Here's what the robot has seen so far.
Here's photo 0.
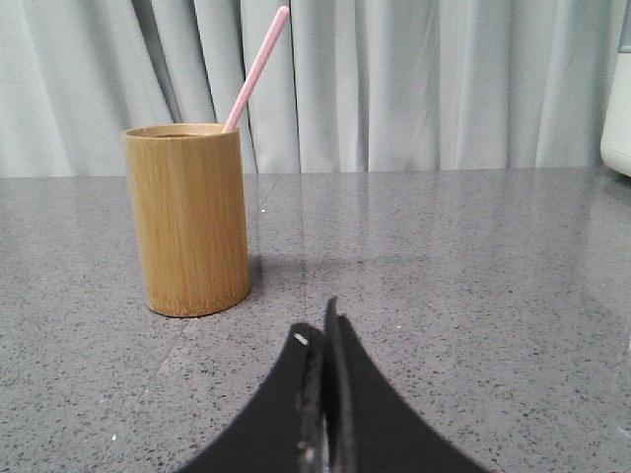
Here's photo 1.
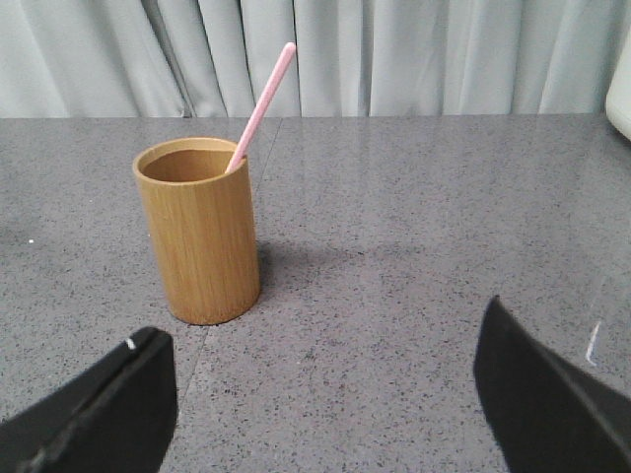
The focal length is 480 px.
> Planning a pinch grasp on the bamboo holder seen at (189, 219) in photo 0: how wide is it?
Just about 75 millimeters.
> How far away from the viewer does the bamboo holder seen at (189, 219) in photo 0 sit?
The depth is 331 millimeters.
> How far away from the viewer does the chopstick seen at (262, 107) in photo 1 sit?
Its depth is about 335 millimeters.
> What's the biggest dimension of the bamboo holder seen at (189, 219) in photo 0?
Around 150 millimeters long.
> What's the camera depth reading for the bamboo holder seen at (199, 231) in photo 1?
Approximately 346 millimeters.
